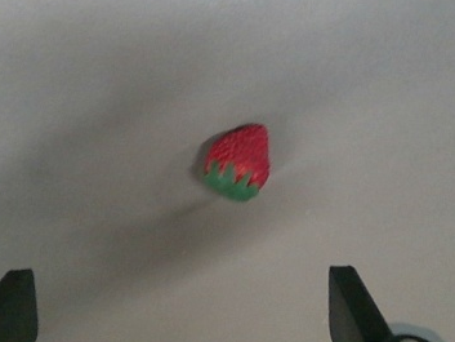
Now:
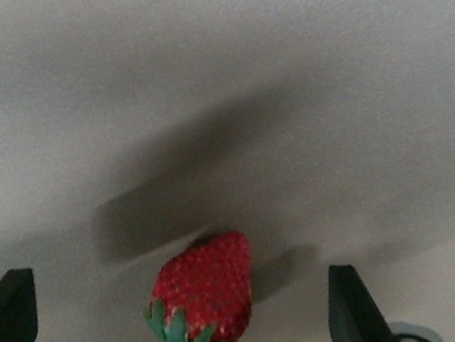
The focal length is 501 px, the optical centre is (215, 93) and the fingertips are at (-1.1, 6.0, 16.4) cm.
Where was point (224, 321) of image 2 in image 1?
[257, 172]
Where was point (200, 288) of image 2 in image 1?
[241, 152]
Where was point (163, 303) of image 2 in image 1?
[218, 162]
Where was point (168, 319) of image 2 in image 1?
[221, 170]
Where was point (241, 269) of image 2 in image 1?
[265, 144]
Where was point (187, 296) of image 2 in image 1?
[234, 156]
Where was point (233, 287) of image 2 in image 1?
[261, 153]
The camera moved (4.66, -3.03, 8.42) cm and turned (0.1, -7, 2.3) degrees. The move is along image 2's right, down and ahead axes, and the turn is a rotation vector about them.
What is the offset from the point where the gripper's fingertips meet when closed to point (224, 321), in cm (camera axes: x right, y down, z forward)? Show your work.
Match in image 1: (257, 172)
Lens distortion: small
Corrected for the turn = (257, 172) rotated by (-0.1, 7, -2.3) degrees = (323, 171)
Shift in y = 171 - 321 = -150 px
Pixels from centre = 171 - 93 = 78 px
Depth = (focal length * move down - pixels from centre * move ahead) / shift = (501 * (-3.03) - 78 * 8.42) / (-150) = (-1518.03 - 656.76) / (-150) = -2174.79 / (-150) = 14.5 cm
Right of the camera = (x - centre x) * depth / focal length = (224 - 215) * 14.5 / 501 = 0.3 cm
Down from the camera = (y - centre y) * depth / focal length = (321 - 93) * 14.5 / 501 = 6.6 cm
From the fingertips = (right, down, depth) - fingertips = (0.3, 6.6, 14.5) - (-1.1, 6.0, 16.4) = (1.4, 0.6, -1.9) cm
Between the fingers? yes
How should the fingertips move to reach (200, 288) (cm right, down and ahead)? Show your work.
Match in image 1: (241, 152)
Lens distortion: small
Corrected for the turn = (241, 152) rotated by (-0.1, 7, -2.3) degrees = (305, 151)
Shift in y = 151 - 288 = -137 px
Pixels from centre = 151 - 93 = 58 px
Depth = (focal length * move down - pixels from centre * move ahead) / shift = (501 * (-3.03) - 58 * 8.42) / (-137) = (-1518.03 - 488.36) / (-137) = -2006.39 / (-137) = 14.6 cm
Right of the camera = (x - centre x) * depth / focal length = (200 - 215) * 14.6 / 501 = -0.4 cm
Down from the camera = (y - centre y) * depth / focal length = (288 - 93) * 14.6 / 501 = 5.7 cm
From the fingertips = (right, down, depth) - fingertips = (-0.4, 5.7, 14.6) - (-1.1, 6.0, 16.4) = (0.7, -0.3, -1.8) cm
Between the fingers? yes
